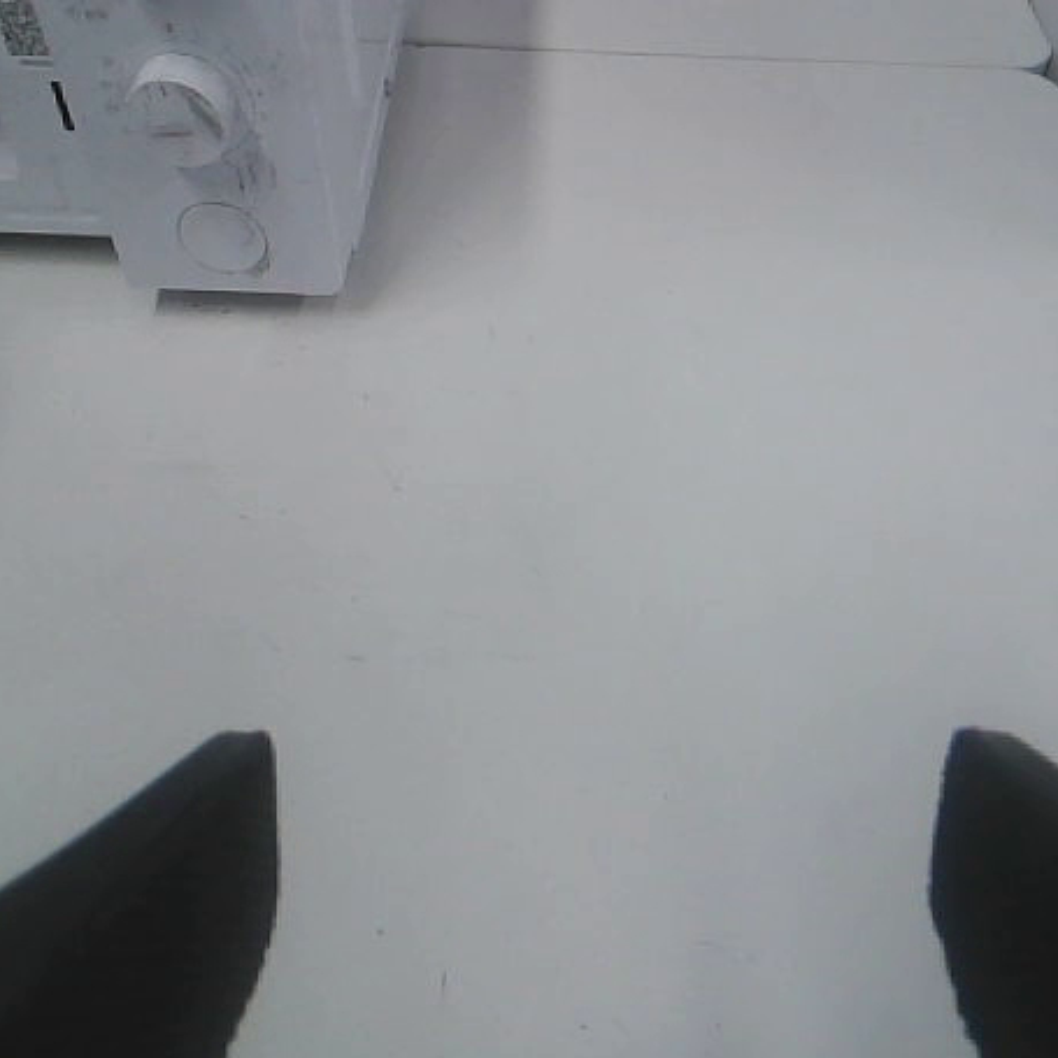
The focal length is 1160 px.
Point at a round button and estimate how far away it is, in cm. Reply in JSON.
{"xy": [222, 233], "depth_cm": 48.6}
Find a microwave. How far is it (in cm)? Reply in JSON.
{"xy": [201, 133], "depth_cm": 43.2}
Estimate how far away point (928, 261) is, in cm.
58.0
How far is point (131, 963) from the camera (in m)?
0.085
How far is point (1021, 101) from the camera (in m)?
0.683
